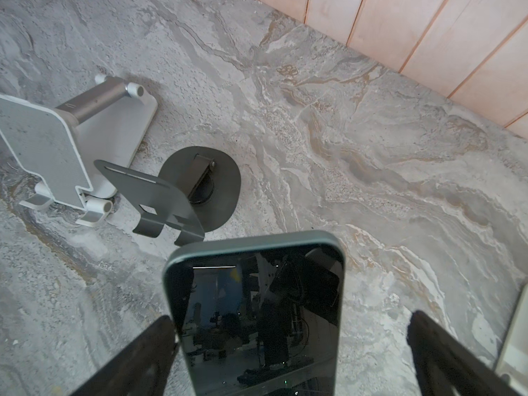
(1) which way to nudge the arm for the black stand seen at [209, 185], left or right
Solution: Left
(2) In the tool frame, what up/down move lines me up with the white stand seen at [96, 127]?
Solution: Up by 3.3 cm
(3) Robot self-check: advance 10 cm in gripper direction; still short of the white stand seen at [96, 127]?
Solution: Yes
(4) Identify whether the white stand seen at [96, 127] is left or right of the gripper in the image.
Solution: Left
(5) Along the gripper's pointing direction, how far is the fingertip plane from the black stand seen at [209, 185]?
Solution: 15.4 cm
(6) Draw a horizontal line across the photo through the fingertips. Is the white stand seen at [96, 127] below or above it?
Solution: Above
